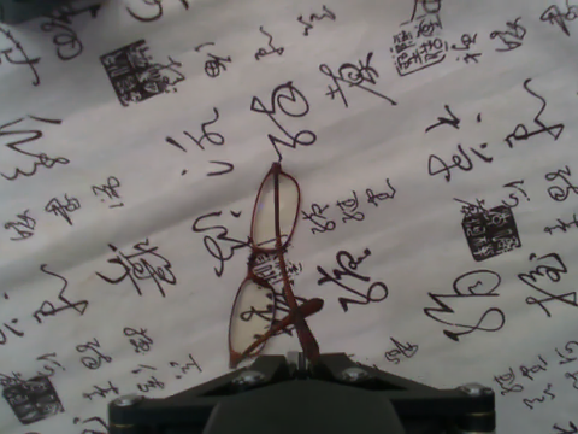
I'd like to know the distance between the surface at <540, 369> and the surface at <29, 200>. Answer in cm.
33.5 cm

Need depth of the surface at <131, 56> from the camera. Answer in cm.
31.7 cm

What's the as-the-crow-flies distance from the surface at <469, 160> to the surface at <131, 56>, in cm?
20.7 cm

